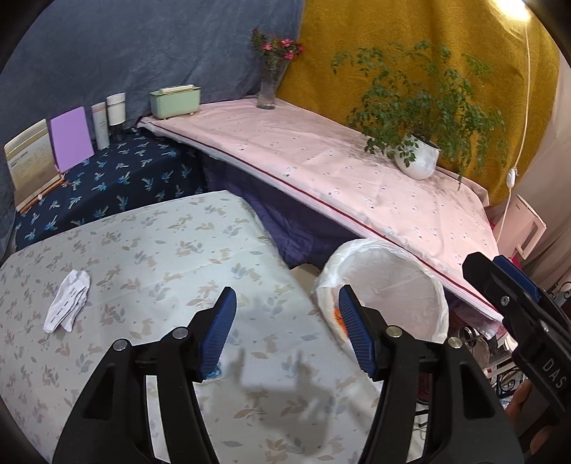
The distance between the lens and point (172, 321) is 238 mm.
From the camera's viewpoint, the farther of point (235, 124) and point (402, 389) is point (235, 124).
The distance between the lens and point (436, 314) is 314 mm.
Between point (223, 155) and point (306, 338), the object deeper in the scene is point (223, 155).
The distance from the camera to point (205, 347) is 71 mm.
